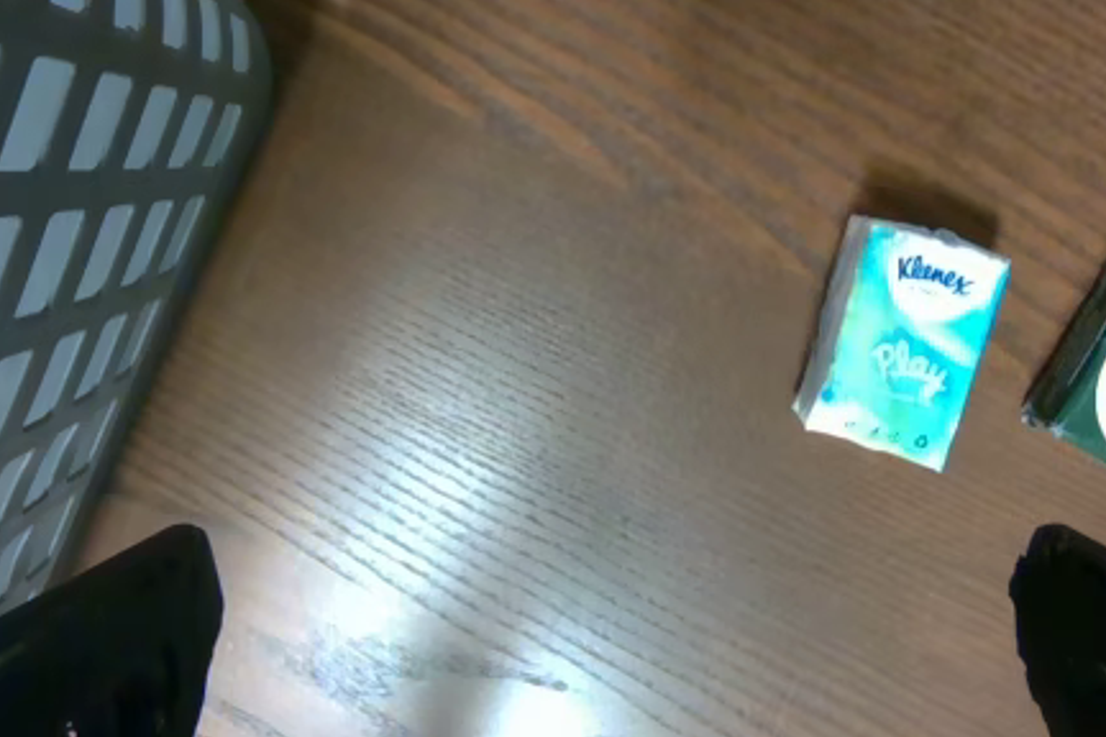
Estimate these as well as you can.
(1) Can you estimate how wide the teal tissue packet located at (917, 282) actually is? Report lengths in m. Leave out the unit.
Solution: 0.052
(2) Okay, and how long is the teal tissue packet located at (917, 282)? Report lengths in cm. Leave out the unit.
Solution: 7.5
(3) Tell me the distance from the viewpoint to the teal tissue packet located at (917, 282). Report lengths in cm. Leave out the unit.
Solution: 27.4
